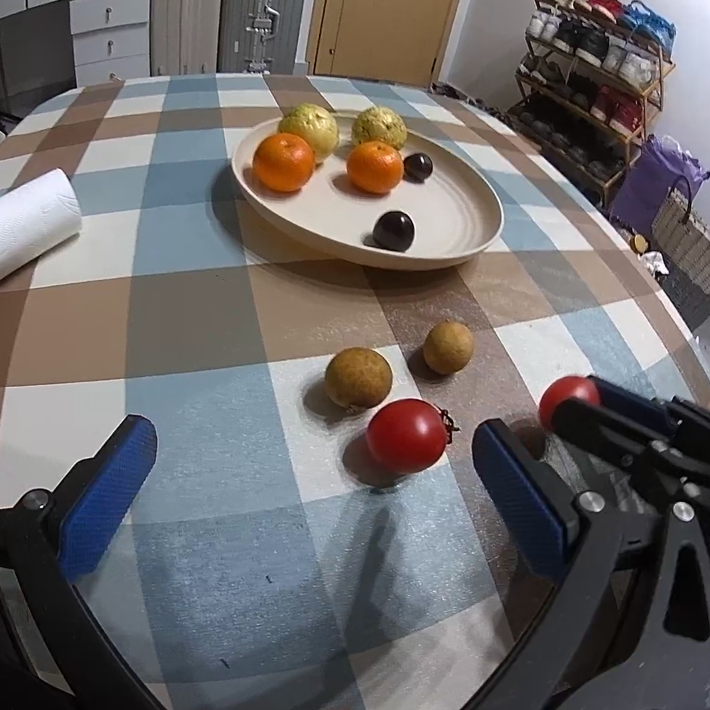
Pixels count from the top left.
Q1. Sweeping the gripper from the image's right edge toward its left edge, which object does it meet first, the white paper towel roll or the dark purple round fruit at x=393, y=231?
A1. the dark purple round fruit

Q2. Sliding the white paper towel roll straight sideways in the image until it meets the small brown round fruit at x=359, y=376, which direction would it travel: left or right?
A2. right

